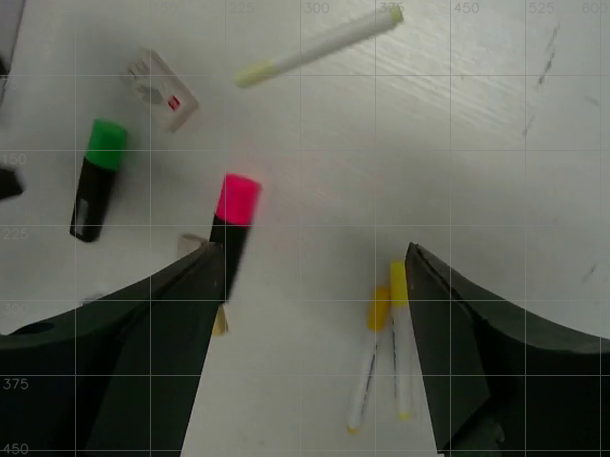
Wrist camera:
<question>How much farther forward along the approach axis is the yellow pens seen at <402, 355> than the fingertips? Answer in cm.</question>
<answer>The yellow pens seen at <402, 355>: 3 cm.</answer>
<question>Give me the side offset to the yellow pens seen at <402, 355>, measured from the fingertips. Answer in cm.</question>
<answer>Looks like 6 cm right.</answer>
